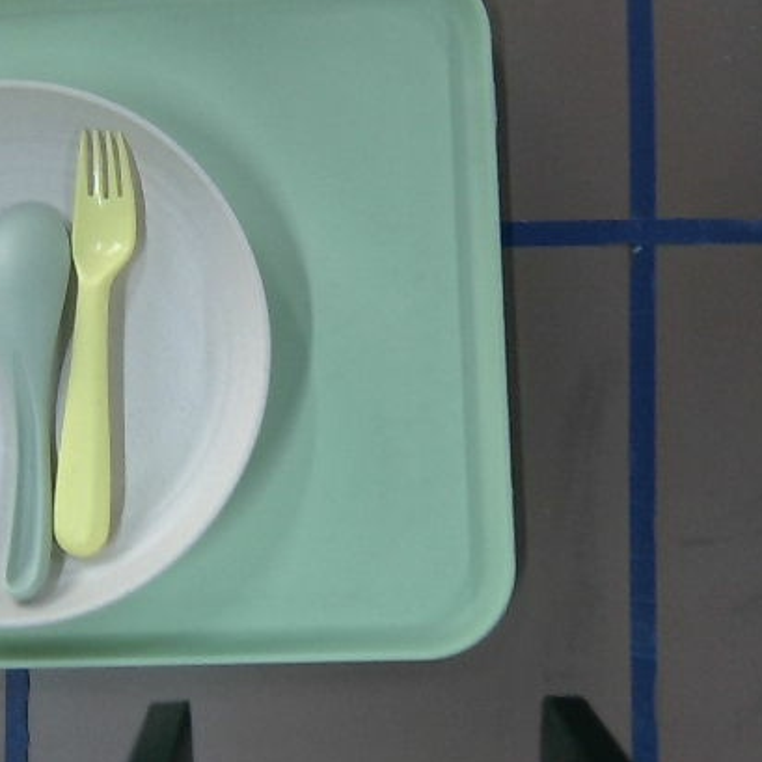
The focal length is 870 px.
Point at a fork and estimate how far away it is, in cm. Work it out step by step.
Pixel: (103, 200)
Endpoints: (83, 556), (111, 132)
Size in pixels = √((111 - 83)² + (556 - 132)²) = 425 px
True size ≈ 16.0 cm
Depth = focal length × true size / size in pixels = 870 × 16.0 / 425 = 32.8 cm
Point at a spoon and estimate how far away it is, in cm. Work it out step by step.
Pixel: (25, 259)
Endpoints: (23, 204), (23, 600)
Size in pixels = 600 - 204 = 396 px
True size ≈ 15.3 cm
Depth = focal length × true size / size in pixels = 870 × 15.3 / 396 = 33.6 cm
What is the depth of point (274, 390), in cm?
33.7
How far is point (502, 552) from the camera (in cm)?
32.4
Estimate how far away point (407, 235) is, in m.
0.334
